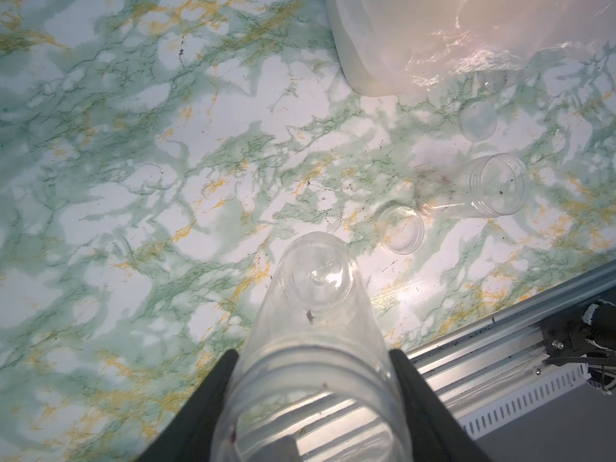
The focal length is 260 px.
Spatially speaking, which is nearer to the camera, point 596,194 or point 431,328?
point 431,328

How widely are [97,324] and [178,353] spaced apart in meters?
0.099

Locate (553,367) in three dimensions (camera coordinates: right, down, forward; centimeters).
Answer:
(39.7, 20.7, 43.0)

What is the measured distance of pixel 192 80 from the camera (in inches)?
12.68

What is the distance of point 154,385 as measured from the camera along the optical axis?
331mm

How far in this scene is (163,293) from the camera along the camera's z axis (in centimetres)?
32.7

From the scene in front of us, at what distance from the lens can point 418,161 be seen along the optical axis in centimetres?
38.3

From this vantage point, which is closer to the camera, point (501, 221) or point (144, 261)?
point (144, 261)

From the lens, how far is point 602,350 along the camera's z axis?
38.8 cm

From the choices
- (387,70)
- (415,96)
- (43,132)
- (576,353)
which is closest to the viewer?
(387,70)

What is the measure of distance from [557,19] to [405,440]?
234mm

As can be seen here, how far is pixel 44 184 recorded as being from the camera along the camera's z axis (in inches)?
11.78

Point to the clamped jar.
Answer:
(327, 344)

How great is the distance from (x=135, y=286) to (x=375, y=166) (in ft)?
1.144

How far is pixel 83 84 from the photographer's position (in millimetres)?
301

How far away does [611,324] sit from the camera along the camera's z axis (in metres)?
0.391

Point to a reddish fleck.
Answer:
[308, 315]

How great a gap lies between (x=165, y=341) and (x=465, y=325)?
428 mm

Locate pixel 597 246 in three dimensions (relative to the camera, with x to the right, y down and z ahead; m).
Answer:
(0.503, 0.025, 0.449)
